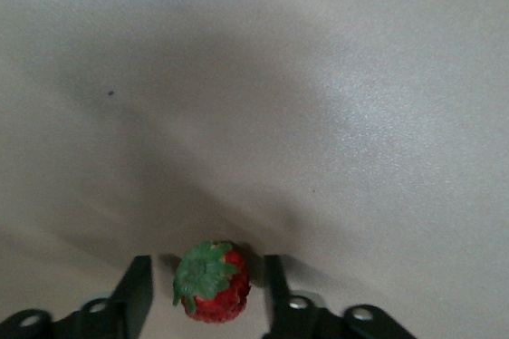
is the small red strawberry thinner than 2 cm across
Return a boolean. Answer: False
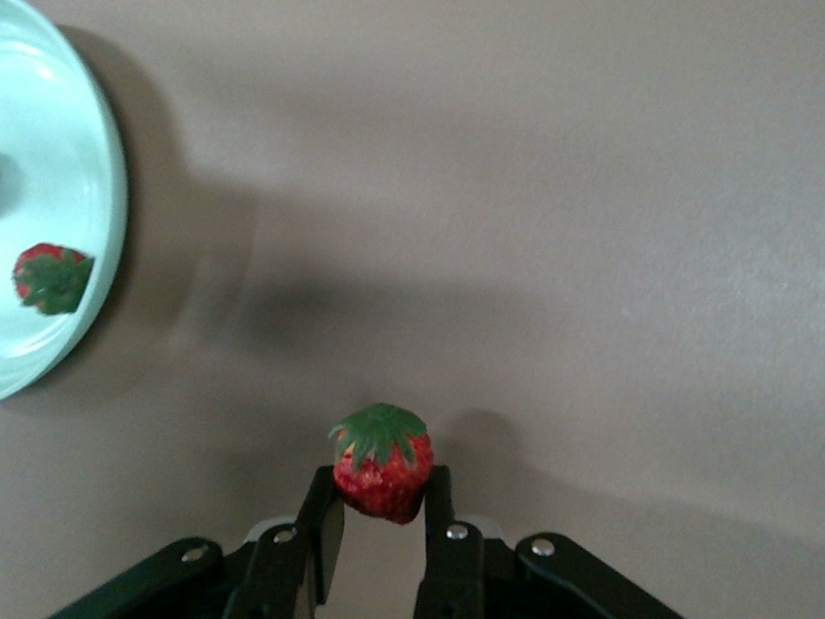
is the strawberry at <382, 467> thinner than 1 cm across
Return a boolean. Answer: False
